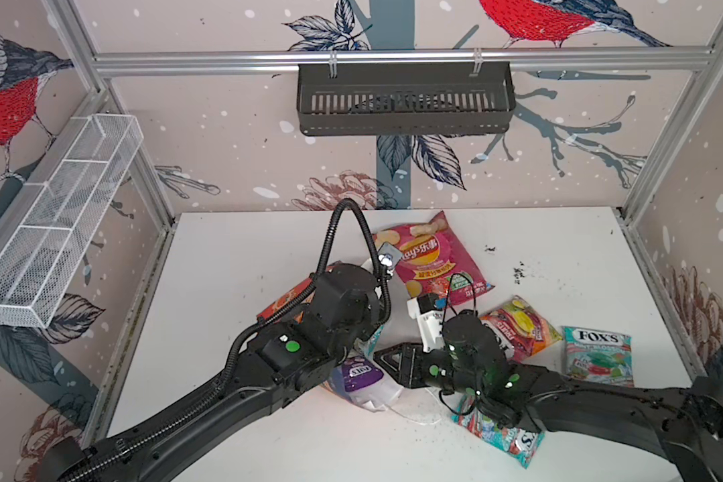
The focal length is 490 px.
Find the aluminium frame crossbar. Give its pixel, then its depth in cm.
(102, 65), 94.2 cm
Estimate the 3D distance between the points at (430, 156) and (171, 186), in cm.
64.4
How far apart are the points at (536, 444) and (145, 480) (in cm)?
65.6
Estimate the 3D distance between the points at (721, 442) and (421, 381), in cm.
37.7
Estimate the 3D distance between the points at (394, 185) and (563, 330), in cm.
52.2
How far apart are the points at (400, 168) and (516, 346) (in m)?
0.498
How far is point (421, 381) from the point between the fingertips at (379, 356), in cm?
10.3
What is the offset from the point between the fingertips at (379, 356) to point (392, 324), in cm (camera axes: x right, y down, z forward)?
2.7, -4.1, 10.1
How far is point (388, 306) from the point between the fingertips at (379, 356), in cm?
16.8
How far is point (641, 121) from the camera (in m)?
1.072
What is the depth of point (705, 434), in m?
0.450
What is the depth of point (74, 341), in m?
0.922
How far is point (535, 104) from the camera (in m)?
1.051
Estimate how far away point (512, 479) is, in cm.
84.0
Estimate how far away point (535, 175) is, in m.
1.198
